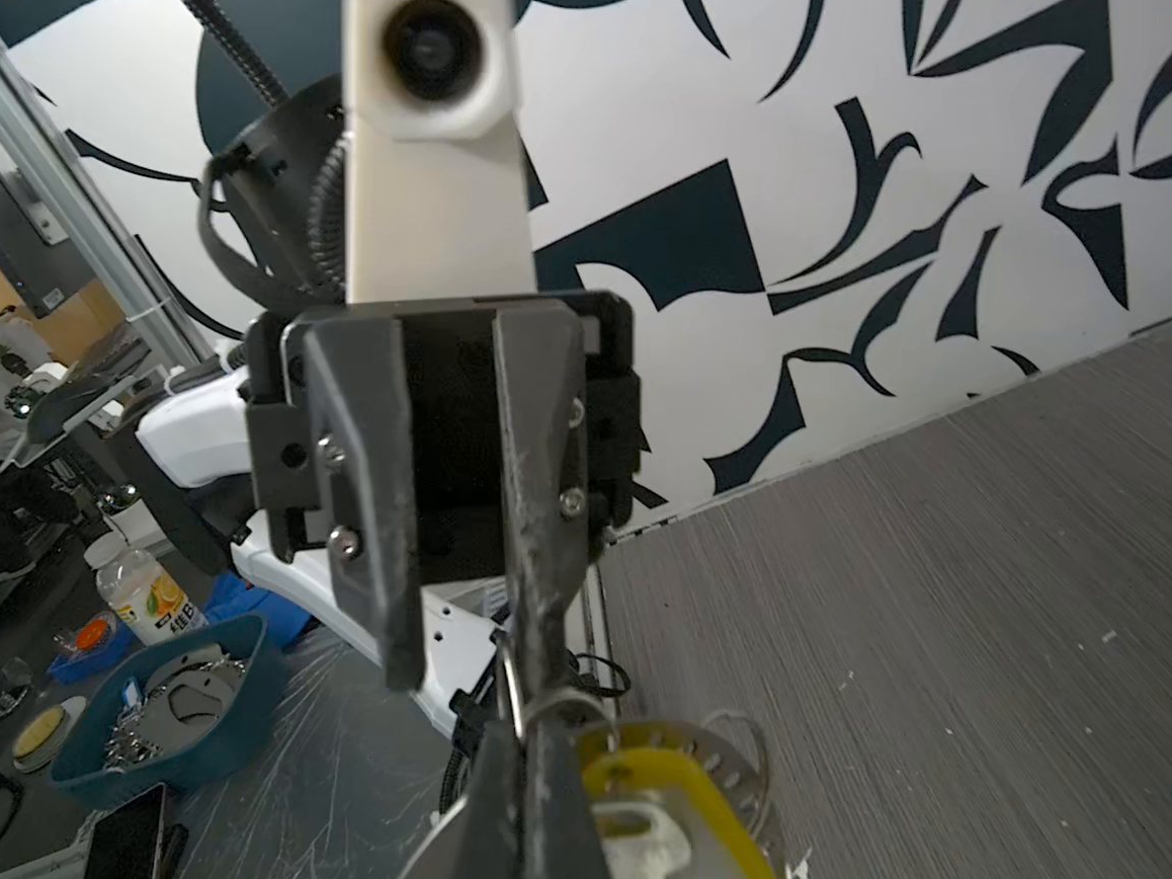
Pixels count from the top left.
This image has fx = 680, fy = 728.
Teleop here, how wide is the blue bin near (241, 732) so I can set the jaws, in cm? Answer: 25.9 centimetres
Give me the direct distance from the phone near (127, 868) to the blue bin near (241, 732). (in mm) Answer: 129 millimetres
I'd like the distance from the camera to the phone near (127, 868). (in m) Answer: 0.612 metres
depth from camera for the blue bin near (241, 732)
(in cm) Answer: 68.4 centimetres
